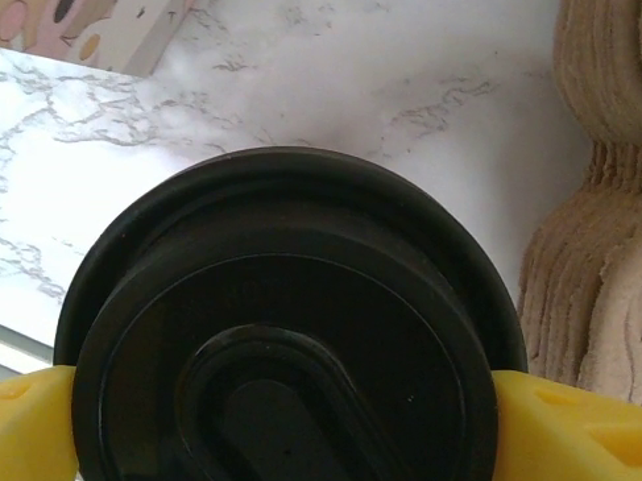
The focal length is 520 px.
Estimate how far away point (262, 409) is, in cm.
8.4
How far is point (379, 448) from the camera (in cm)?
8.4
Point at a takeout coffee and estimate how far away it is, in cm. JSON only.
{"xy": [286, 338], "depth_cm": 8.2}
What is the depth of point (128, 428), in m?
0.09
